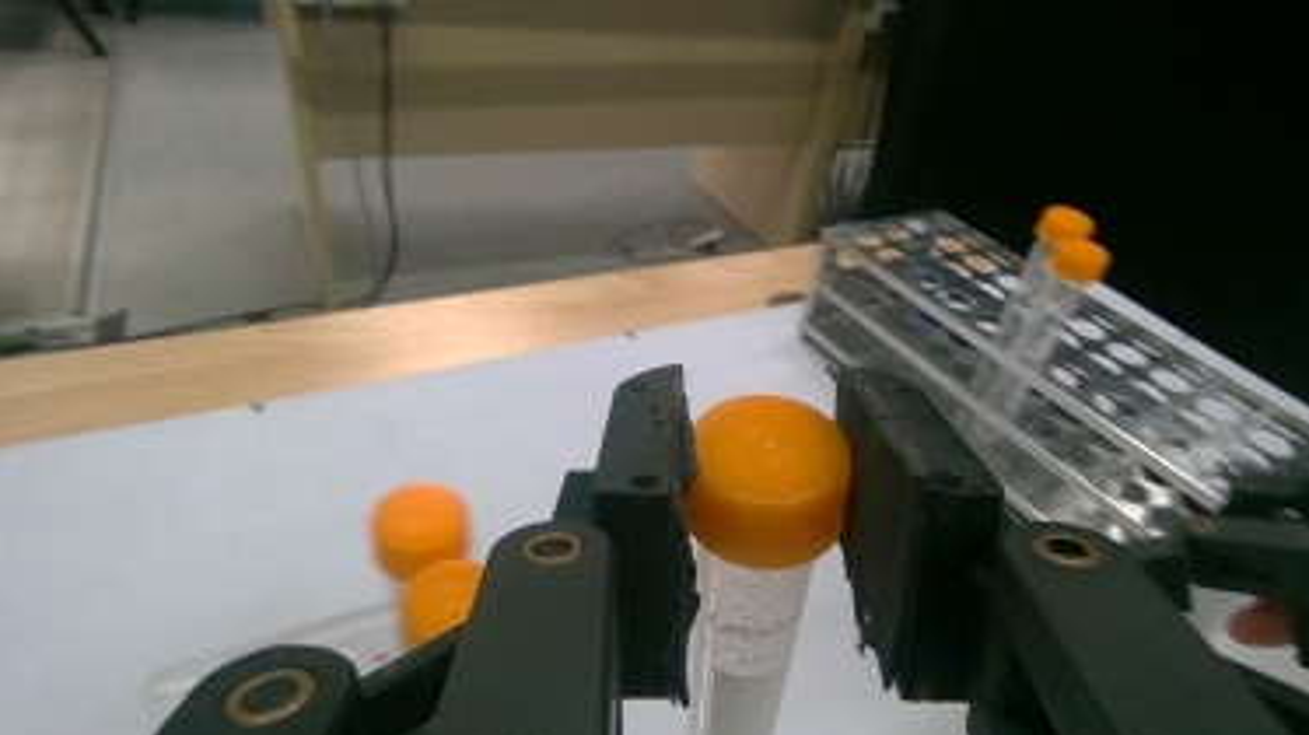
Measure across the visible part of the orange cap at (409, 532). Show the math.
Physical size ≈ 2.0 cm
Edge pixels: (372, 532), (467, 532)
Size in pixels = 467 - 372 = 95 px
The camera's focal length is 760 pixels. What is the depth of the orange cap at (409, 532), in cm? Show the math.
Distance from the camera = focal length * physical size / size in pixels = 760 * 2.0 / 95 = 16.0 cm
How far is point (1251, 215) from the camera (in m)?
0.971
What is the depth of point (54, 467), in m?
0.313
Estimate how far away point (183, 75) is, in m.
2.560
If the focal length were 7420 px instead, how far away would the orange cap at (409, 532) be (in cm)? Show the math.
Distance from the camera = focal length * physical size / size in pixels = 7420 * 2.0 / 95 = 156.2 cm
